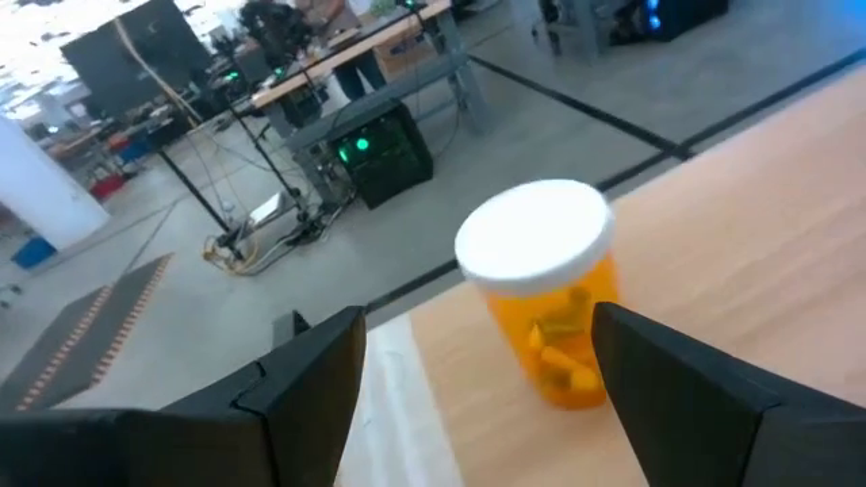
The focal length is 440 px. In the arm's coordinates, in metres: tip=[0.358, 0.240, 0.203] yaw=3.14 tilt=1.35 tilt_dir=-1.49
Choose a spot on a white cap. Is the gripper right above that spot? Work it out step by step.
White cap: pixel (533, 241)
Spot straight below the gripper: (536, 455)
Gap right in the image ≈ 0.019 m
Gap up in the image ≈ 0.031 m
Image right, in the arm's axes = (cos(yaw), sin(yaw)) = (cos(3.14), sin(3.14)) = (-1.000, 0.002)
Image up, in the arm's axes = (-sin(yaw), cos(yaw)) = (-0.002, -1.000)
Move = gap right · image right + gap up · image up = 0.019 · (-1.000, 0.002) + 0.031 · (-0.002, -1.000) = (-0.019, -0.031) m
Target = tip + move = (0.358, 0.240) + (-0.019, -0.031) = (0.339, 0.209) m
Distance to move = √((-0.019)² + (-0.031)²) = 0.036 m
Lined up (within 0.02 m)? 0.036 ≥ 0.02, so no
